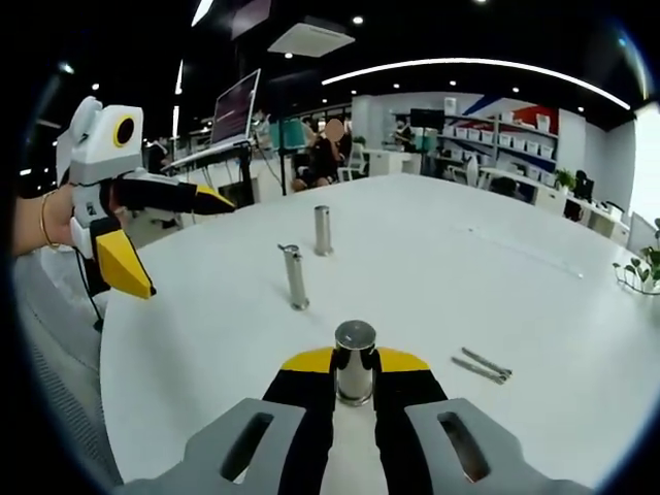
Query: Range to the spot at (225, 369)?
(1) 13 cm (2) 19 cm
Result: (1)
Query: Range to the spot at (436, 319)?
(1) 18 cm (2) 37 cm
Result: (1)
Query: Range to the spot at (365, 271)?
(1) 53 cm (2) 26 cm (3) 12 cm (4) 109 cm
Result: (2)
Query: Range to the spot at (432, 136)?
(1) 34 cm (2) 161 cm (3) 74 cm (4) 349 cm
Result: (4)
